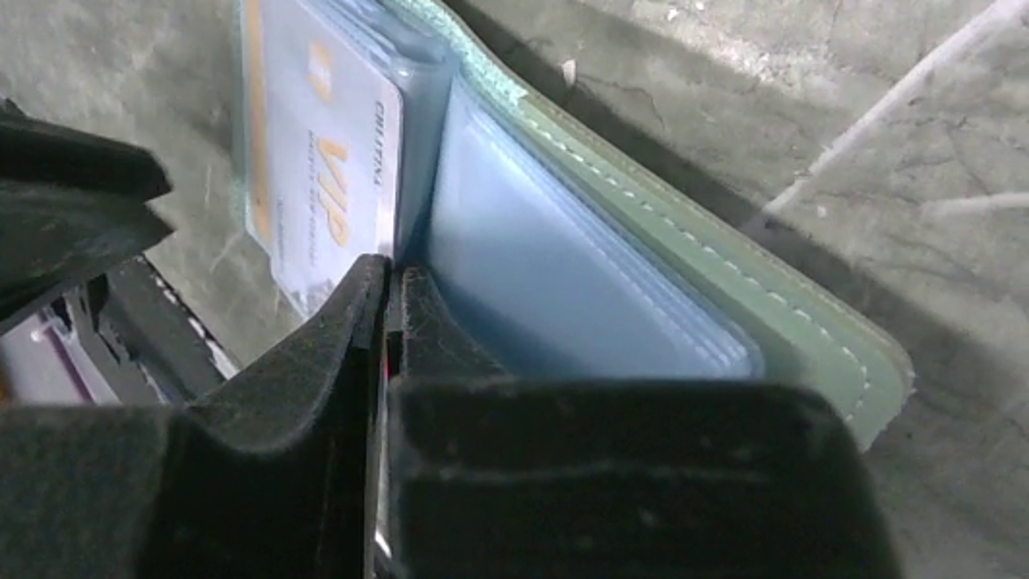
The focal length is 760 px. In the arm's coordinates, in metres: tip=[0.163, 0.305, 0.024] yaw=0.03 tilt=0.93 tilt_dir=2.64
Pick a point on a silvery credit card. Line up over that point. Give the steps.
Silvery credit card: pixel (334, 107)
Where the gripper would land: (421, 258)
Offset right in the picture ≈ -0.024 m
Offset up in the picture ≈ 0.025 m
Picture right, in the arm's axes = (cos(yaw), sin(yaw)) = (cos(0.03), sin(0.03)) = (1.000, 0.030)
Picture up, in the arm's axes = (-sin(yaw), cos(yaw)) = (-0.030, 1.000)
Move = offset right * picture right + offset up * picture up = -0.024 * (1.000, 0.030) + 0.025 * (-0.030, 1.000) = (-0.025, 0.024) m
New position = tip + move = (0.163, 0.305) + (-0.025, 0.024) = (0.138, 0.329) m
Distance to move = sqrt((-0.025)^2 + 0.024^2) = 0.035 m
Lined up to begin with (within 0.02 m)? 0.035 >= 0.02, so no
